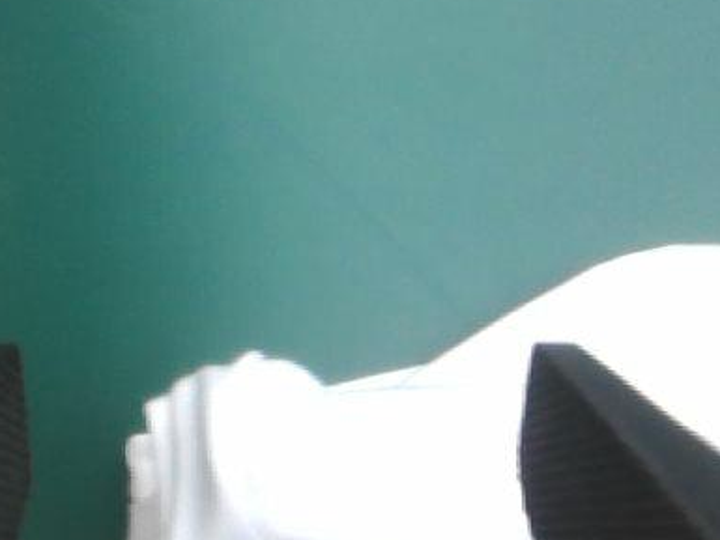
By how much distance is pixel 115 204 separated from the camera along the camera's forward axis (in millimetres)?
243

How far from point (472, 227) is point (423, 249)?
0.047ft

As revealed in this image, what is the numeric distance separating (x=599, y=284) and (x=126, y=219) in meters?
0.123

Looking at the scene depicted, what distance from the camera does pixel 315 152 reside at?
0.825 feet

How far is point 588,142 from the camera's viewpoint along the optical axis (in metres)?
0.261

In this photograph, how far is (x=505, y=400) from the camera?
221 mm

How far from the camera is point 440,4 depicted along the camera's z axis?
10.51 inches

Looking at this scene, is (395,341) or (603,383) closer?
(603,383)

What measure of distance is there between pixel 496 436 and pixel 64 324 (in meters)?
0.109

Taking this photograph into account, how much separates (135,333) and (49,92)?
73 mm

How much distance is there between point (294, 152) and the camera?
9.90 inches

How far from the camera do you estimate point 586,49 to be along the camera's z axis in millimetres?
268

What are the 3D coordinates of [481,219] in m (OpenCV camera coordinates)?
(0.032, -0.014, 0.251)

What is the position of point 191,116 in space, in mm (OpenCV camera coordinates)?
(-46, -42, 250)

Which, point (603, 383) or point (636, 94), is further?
point (636, 94)

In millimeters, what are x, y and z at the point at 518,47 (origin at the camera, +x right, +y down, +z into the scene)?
(46, -64, 266)

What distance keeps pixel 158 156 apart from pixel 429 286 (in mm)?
81

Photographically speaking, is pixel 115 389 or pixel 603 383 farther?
pixel 115 389

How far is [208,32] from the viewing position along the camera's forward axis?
0.841ft

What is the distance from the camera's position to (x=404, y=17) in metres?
0.266

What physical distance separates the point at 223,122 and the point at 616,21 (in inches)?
4.62
